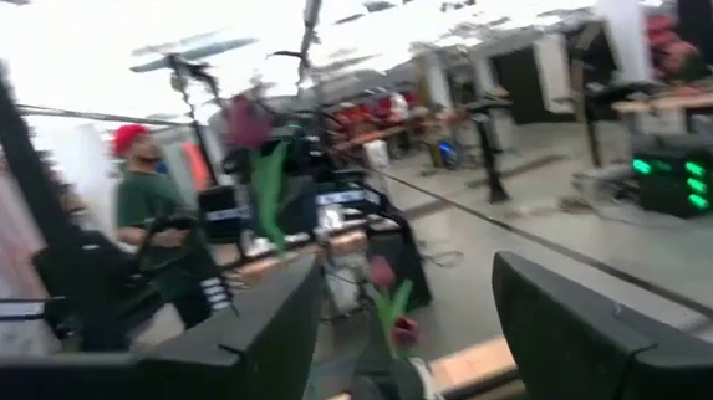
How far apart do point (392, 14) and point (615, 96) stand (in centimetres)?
274.4

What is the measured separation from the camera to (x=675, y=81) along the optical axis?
3.061 metres

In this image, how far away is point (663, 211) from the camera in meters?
2.973

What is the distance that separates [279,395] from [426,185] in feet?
18.896

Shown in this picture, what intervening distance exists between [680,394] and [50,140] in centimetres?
468.0

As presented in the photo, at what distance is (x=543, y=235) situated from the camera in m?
3.268

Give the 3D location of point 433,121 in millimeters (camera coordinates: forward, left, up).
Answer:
(5404, -1026, 1049)

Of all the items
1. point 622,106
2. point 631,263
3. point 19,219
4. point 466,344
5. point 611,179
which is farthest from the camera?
point 611,179

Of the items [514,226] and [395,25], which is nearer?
[514,226]

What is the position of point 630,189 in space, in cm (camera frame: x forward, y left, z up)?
(331.7, -227.0, 8.7)

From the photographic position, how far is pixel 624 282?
7.711 ft

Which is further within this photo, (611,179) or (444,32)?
(444,32)

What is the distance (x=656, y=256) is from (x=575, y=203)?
47.76 inches

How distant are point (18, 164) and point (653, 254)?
3081mm

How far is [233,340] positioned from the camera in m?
0.062

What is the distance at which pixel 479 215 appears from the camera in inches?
162.05

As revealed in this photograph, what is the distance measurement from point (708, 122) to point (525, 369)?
380.4 cm

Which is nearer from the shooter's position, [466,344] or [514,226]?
[466,344]

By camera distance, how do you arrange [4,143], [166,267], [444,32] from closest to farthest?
1. [4,143]
2. [166,267]
3. [444,32]

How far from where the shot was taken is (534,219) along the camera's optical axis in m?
3.627

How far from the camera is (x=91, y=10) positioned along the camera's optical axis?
347.9 centimetres

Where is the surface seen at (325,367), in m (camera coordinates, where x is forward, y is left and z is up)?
(2.125, 0.164, -0.881)

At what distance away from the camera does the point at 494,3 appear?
489.6 cm
